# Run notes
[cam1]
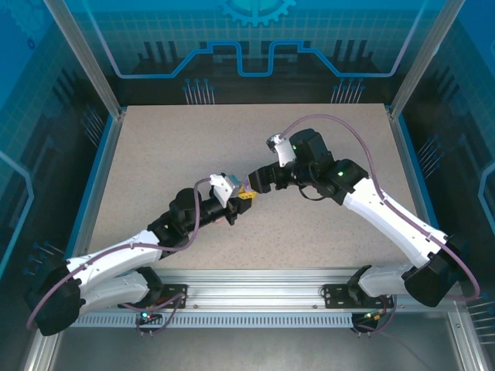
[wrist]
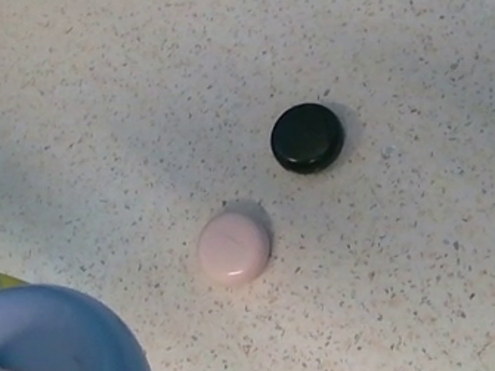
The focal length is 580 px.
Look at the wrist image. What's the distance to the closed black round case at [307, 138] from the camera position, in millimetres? 377
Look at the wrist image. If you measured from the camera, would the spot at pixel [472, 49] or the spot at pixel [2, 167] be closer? spot at pixel [472, 49]
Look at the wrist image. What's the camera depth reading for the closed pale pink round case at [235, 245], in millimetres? 372
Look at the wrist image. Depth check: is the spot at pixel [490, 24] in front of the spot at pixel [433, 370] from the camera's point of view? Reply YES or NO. NO
